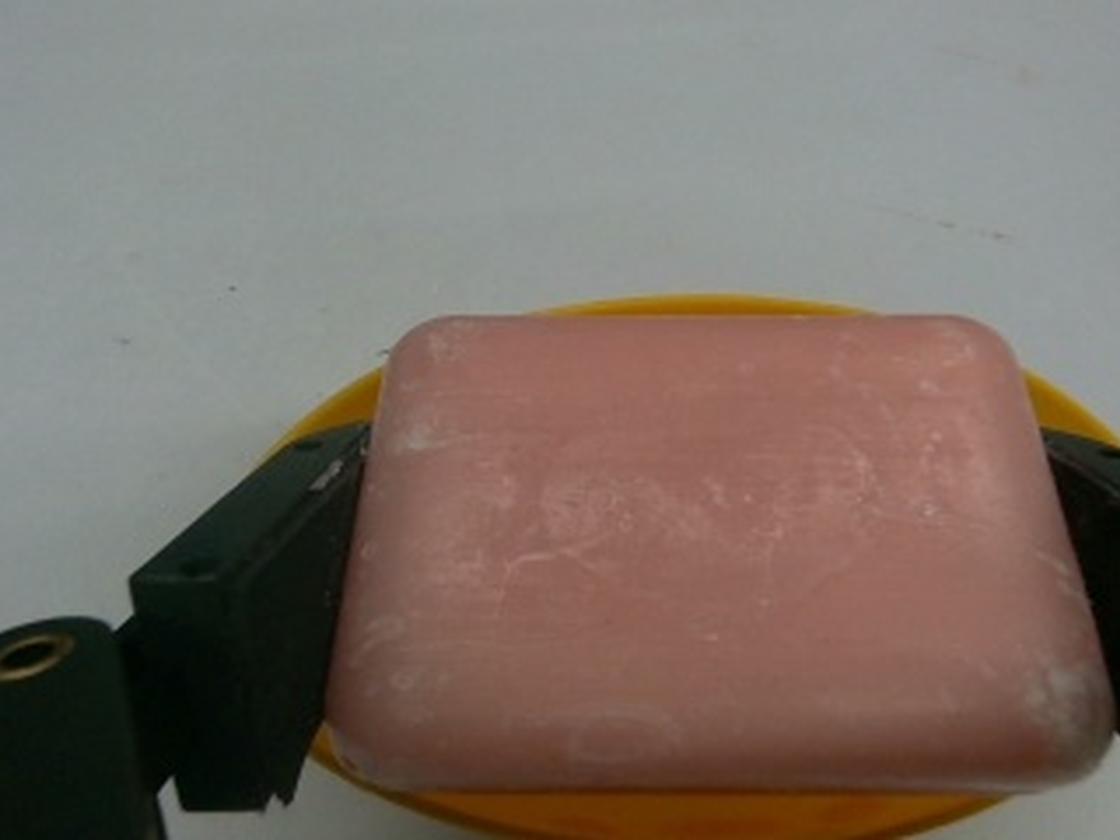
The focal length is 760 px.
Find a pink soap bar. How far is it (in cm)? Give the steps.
Pixel: (715, 582)
Opposite edges: (355, 553), (1072, 553)
Size in the image = 1072 - 355 = 717 px
Actual size ≈ 7.2 cm
Distance from the camera = focal length * actual size / size in the image = 760 * 7.2 / 717 = 7.6 cm
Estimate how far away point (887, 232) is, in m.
0.201
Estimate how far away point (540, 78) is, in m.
0.227
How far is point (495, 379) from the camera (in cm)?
8.4
